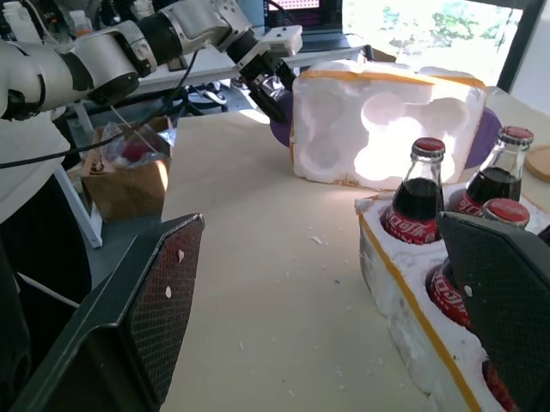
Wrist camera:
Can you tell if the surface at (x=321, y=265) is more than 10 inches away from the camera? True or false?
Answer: True.
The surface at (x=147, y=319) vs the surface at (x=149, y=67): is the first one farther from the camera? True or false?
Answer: False.
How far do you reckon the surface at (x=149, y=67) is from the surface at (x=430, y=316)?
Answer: Estimated: 16.2 inches.
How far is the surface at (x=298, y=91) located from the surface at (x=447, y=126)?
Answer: Looks like 8.2 inches.
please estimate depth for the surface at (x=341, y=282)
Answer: Roughly 16.1 inches.
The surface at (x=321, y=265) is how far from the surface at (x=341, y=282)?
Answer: Just about 1.4 inches.
